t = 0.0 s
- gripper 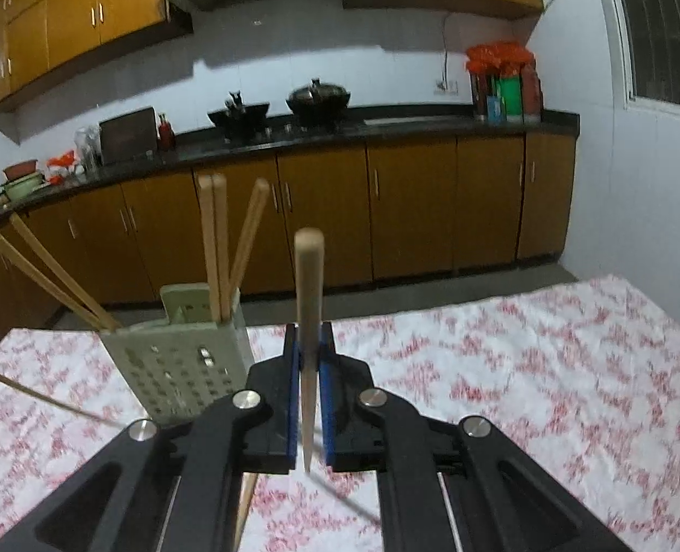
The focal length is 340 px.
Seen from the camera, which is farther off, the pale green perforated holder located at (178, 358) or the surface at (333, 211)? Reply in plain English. The more distant is the surface at (333, 211).
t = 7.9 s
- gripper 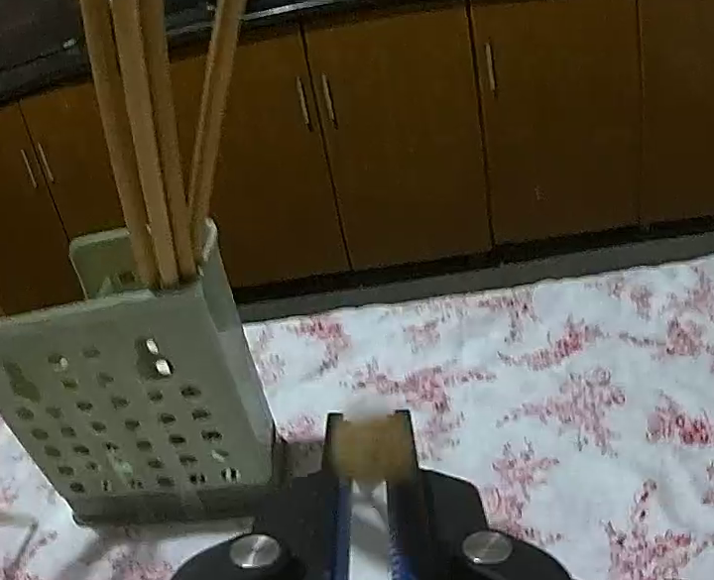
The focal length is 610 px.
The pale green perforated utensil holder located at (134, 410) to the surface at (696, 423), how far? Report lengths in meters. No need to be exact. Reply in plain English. About 0.3 metres, straight-line.
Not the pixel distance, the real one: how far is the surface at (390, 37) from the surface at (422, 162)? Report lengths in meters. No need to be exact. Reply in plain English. About 0.3 metres.
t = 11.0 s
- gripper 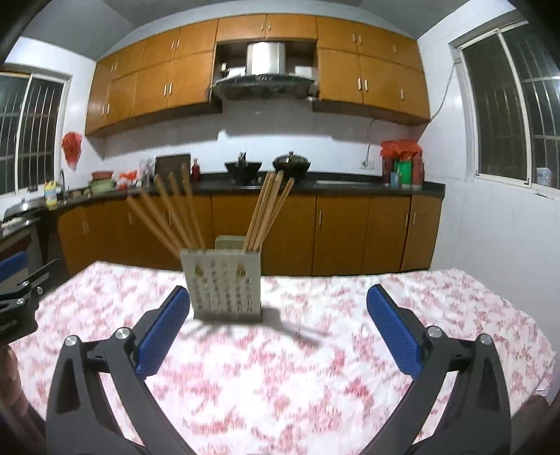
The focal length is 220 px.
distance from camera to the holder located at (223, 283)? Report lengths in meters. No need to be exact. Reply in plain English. I'd say 0.3 metres.
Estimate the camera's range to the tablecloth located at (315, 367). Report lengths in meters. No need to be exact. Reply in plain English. It's 0.3 metres away.
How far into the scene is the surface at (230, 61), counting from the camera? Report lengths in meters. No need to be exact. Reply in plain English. About 1.7 metres from the camera.
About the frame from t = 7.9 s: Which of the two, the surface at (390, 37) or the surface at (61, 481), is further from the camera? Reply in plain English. The surface at (390, 37), it's more distant.
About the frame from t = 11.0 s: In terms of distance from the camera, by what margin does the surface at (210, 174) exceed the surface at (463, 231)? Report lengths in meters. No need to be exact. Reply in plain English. That's about 0.8 metres.
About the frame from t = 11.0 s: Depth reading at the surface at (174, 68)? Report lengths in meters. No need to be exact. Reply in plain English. Somewhere near 1.4 metres.
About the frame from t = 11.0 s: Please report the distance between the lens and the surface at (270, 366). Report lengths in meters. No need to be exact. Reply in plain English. Approximately 0.3 metres.
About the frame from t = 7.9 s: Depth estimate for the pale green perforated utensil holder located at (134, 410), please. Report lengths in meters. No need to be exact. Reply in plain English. 0.3 metres or so.
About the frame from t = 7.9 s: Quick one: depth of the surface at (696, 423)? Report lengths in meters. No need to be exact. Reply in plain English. Depth: 0.3 metres.
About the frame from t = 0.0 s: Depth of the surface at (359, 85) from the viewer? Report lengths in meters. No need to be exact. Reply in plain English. It's about 1.7 metres away.
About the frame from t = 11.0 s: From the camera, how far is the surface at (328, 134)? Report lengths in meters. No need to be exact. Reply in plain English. The camera is 1.9 metres from the surface at (328, 134).
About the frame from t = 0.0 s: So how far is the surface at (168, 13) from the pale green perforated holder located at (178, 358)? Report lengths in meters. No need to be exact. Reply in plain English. It comes to 1.7 metres.
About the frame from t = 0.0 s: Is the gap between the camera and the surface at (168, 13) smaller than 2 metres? Yes
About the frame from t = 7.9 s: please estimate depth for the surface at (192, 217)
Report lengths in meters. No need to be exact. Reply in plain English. 0.2 metres, roughly.
